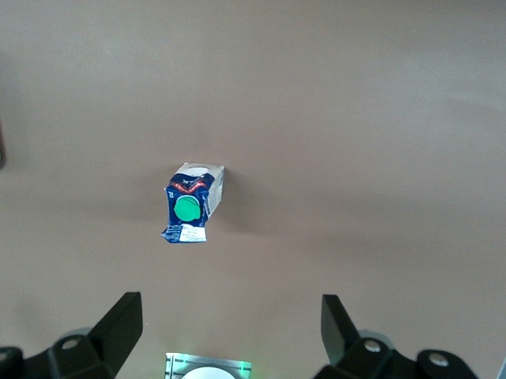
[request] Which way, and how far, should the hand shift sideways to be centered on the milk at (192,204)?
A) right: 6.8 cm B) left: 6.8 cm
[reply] B) left: 6.8 cm
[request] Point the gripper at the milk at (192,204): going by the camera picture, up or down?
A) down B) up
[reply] B) up
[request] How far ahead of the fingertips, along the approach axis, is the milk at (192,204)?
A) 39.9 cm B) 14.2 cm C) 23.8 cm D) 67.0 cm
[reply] C) 23.8 cm
